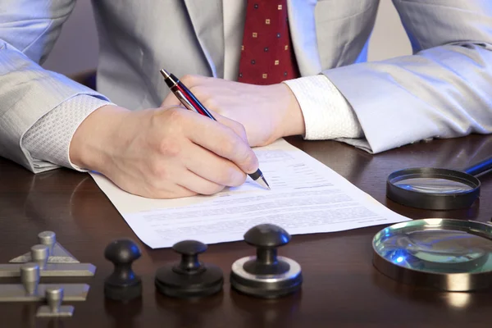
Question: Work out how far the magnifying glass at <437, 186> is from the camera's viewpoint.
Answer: approx. 87.4 centimetres

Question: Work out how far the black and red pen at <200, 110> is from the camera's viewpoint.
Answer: approx. 93.6 centimetres

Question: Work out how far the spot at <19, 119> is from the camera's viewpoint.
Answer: approx. 97.7 centimetres

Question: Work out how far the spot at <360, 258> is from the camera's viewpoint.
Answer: approx. 75.6 centimetres

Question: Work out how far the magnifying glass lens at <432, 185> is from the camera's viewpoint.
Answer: approx. 87.5 centimetres

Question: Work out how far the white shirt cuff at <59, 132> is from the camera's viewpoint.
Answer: approx. 96.6 centimetres

